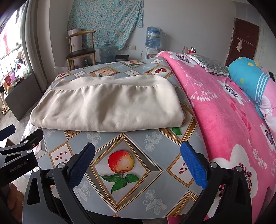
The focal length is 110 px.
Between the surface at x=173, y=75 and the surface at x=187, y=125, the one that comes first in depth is the surface at x=187, y=125.
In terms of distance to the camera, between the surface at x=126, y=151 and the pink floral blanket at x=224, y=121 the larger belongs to the pink floral blanket at x=224, y=121.
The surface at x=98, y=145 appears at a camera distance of 23.5cm.
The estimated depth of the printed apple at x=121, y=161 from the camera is 21.2cm.
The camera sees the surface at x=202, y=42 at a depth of 154.0cm.
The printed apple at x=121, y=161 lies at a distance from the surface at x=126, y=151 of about 2.8cm.
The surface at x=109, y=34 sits 143.7cm from the camera.
